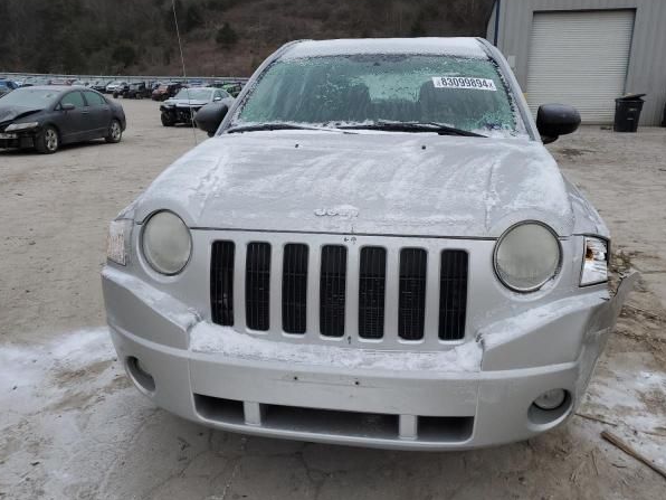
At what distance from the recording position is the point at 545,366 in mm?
1949

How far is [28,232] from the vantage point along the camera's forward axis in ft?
20.4

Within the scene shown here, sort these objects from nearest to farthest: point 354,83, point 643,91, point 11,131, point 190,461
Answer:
point 190,461, point 354,83, point 11,131, point 643,91

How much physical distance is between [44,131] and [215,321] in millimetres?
11776

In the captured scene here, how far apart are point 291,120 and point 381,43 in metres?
1.04

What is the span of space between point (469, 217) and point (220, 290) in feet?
3.16

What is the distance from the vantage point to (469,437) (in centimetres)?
197

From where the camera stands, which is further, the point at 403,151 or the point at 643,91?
the point at 643,91

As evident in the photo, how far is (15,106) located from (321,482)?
12.3 metres

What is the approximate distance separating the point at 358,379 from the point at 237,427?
1.68 feet

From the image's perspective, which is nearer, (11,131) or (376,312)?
(376,312)

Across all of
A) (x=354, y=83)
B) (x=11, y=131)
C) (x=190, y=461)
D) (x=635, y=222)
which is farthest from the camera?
(x=11, y=131)

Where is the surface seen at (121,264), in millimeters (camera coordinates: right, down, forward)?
(-874, 60, 2324)

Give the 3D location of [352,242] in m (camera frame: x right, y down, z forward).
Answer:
(0.07, -0.03, 2.01)

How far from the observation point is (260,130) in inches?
125

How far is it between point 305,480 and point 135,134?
1688 centimetres

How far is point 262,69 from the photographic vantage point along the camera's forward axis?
3.81 meters

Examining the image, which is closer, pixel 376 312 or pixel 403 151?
pixel 376 312

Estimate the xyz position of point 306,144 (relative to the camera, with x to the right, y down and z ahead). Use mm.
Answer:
(-130, -519, 2788)

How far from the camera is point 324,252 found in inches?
79.9

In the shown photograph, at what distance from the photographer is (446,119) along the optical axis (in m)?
3.13

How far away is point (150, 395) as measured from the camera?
223 cm

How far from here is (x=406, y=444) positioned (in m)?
1.97
